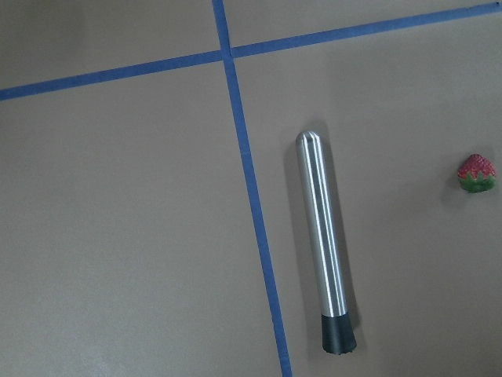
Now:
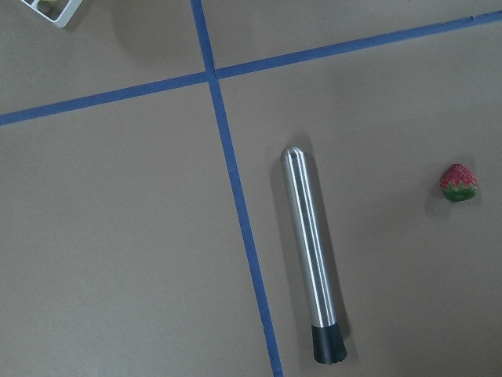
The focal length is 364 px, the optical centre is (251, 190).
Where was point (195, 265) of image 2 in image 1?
[204, 250]
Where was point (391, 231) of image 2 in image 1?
[406, 221]
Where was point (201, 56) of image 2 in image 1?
[216, 33]
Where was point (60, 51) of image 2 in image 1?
[70, 23]
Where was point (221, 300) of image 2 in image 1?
[230, 286]
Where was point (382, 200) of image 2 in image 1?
[398, 189]
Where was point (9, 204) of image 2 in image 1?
[14, 182]
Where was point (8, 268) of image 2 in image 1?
[11, 247]
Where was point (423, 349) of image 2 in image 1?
[433, 341]
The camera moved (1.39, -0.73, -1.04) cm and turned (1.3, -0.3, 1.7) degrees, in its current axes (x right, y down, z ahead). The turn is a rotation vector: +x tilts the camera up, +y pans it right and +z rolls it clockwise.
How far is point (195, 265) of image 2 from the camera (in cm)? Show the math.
Match in image 1: (204, 250)
Lens distortion: small
With the camera's turn undone = (204, 250) rotated by (-1.3, 0.3, -1.7) degrees = (208, 260)
Parallax in x = 208 - 195 = 13 px
Pixels from centre = 208 - 251 = -43 px
Depth = (focal length · move right - pixels from centre · move ahead) / parallax = (364 · 1.39 - (-43) · (-1.04)) / 13 = (505.96 - 44.72) / 13 = 461.24 / 13 = 35.5 cm
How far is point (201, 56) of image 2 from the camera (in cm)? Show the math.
Match in image 1: (216, 33)
Lens distortion: small
With the camera's turn undone = (216, 33) rotated by (-1.3, 0.3, -1.7) degrees = (214, 44)
Parallax in x = 214 - 201 = 13 px
Pixels from centre = 214 - 251 = -37 px
Depth = (focal length · move right - pixels from centre · move ahead) / parallax = (364 · 1.39 - (-37) · (-1.04)) / 13 = (505.96 - 38.48) / 13 = 467.48 / 13 = 36.0 cm
